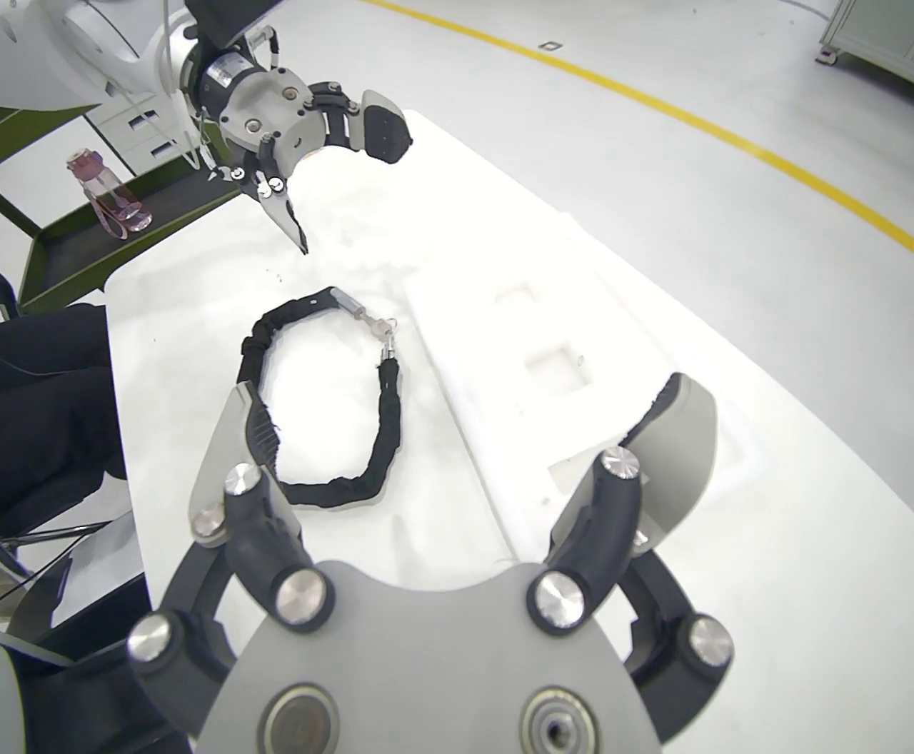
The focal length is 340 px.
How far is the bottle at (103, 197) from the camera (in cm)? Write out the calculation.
Physical size ≈ 10.0 cm
Opposite edges: (92, 207), (121, 181)
Apparent size = √((121 - 92)² + (207 - 181)²) = 39 px
Depth = focal length × physical size / apparent size = 340 × 10.0 / 39 = 87.2 cm
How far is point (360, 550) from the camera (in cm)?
29.8
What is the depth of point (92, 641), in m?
0.56
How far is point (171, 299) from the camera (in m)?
0.48
